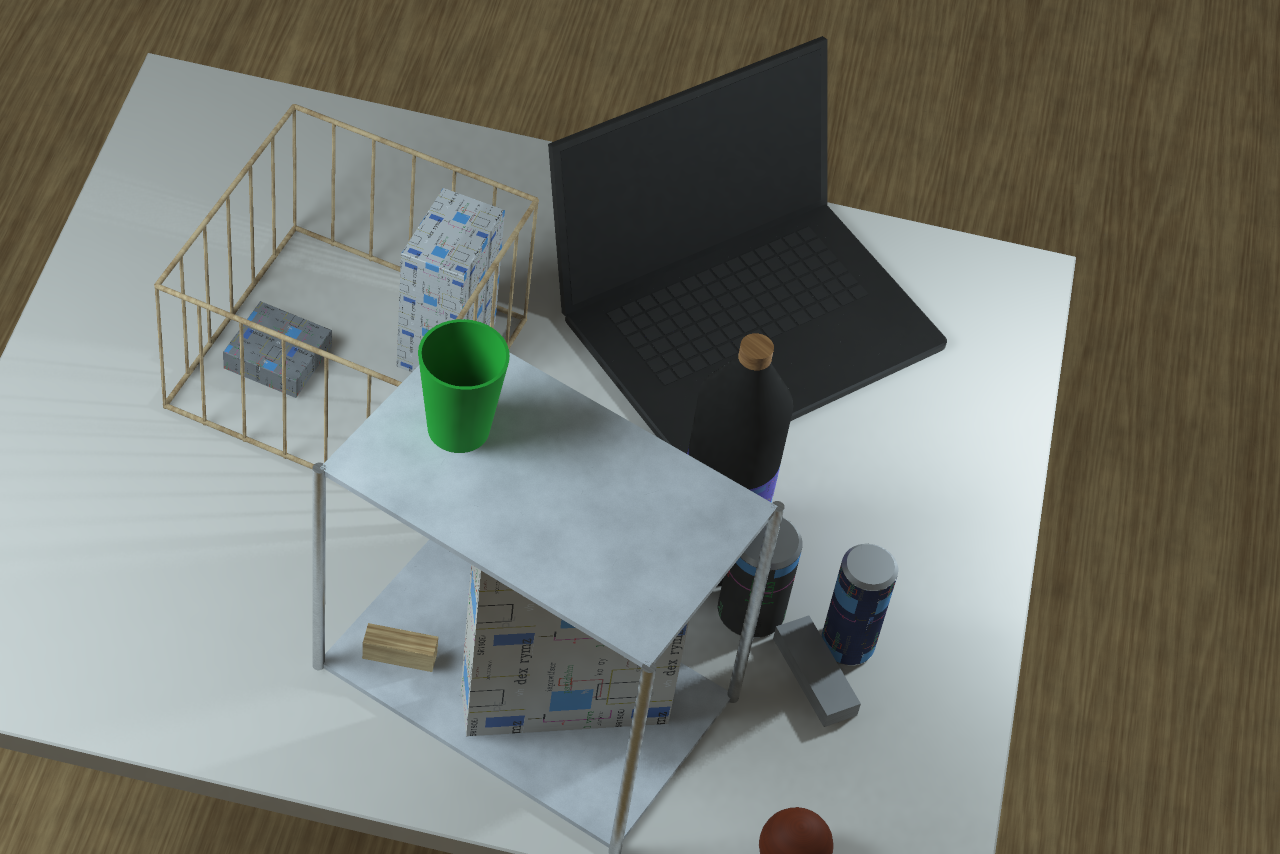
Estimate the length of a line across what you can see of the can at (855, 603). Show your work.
Physical size ~ 5.1 cm
Opposite edges: (832, 597), (885, 612)
Apparent size = sqrt((885 - 832)**2 + (612 - 597)**2) = 55 px
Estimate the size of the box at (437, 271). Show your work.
Physical size ~ 16.1 cm
Opposite edges: (398, 334), (482, 202)
Apparent size = sqrt((482 - 398)**2 + (334 - 202)**2) = 156 px
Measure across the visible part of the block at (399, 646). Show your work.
Physical size ~ 7.0 cm
Opposite edges: (363, 640), (436, 654)
Apparent size = sqrt((436 - 363)**2 + (654 - 640)**2) = 74 px
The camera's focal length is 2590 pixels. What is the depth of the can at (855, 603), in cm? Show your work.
Distance from the camera = focal length * physical size / apparent size = 2590 * 5.1 / 55 = 240.2 cm
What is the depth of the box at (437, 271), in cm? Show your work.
Distance from the camera = focal length * physical size / apparent size = 2590 * 16.1 / 156 = 267.3 cm
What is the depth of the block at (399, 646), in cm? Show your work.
Distance from the camera = focal length * physical size / apparent size = 2590 * 7.0 / 74 = 245.0 cm
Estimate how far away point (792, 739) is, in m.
2.422
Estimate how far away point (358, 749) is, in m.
2.369
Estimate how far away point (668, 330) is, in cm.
270.5
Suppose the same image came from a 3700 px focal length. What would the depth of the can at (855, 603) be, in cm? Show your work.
Distance from the camera = focal length * physical size / apparent size = 3700 * 5.1 / 55 = 343.1 cm
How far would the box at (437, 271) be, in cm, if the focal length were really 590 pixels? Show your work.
Distance from the camera = focal length * physical size / apparent size = 590 * 16.1 / 156 = 60.9 cm
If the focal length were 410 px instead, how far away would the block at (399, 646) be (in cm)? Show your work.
Distance from the camera = focal length * physical size / apparent size = 410 * 7.0 / 74 = 38.8 cm
